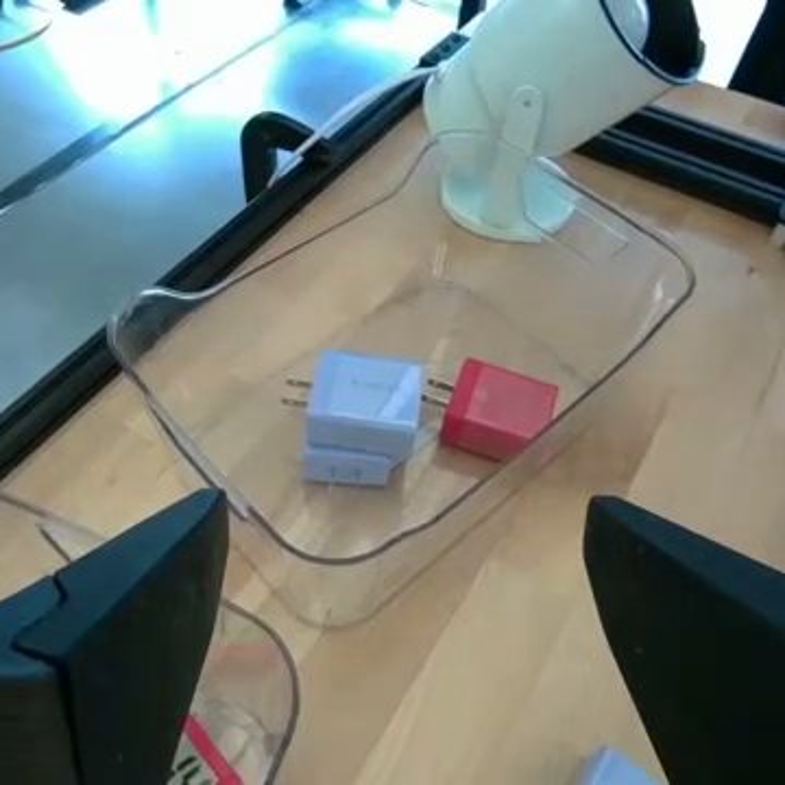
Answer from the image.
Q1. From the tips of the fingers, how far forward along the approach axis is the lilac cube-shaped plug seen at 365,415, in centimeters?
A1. About 23.4 centimeters.

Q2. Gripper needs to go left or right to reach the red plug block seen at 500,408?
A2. Right.

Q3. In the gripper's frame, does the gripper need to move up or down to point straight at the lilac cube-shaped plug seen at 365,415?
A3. Down.

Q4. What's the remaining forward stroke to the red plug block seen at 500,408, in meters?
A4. About 0.266 meters.

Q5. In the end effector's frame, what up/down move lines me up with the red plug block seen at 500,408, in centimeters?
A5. Down: 8.1 centimeters.

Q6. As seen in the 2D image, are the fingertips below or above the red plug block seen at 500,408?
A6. Below.

